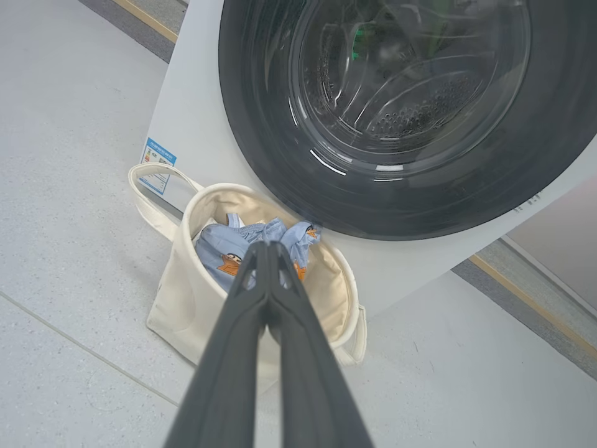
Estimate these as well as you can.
- More than 30 centimeters between the camera and the spot at (356,379)? Reply YES or NO.
= YES
- Could you estimate how far the spot at (316,208) is from the camera, in cm? Just the number.
= 51.1
- Of the two, the spot at (533,205) and the spot at (575,368), which is closest to the camera?
= spot at (533,205)
- Which lies at a shorter distance from the camera: the spot at (515,272) or the spot at (197,70)?
= spot at (197,70)
- i need the depth for the spot at (564,48)
Give it in cm. Just the number.
= 33.5
- What is the direct line distance between the spot at (564,48) and the spot at (197,70), in cm? Just the number.
= 48.0
